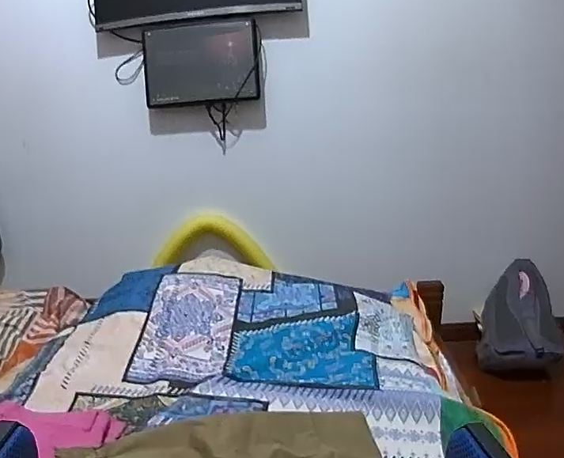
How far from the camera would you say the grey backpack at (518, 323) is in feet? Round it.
5 feet, roughly.
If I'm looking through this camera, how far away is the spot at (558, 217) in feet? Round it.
It's roughly 6 feet from the lens.
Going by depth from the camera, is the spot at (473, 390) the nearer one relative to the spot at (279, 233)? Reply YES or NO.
YES
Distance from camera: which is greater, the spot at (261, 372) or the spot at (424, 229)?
My answer is the spot at (424, 229).
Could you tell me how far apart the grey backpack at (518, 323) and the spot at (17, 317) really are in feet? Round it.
It's about 5 feet.
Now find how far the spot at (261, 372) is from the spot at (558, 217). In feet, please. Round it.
approx 5 feet
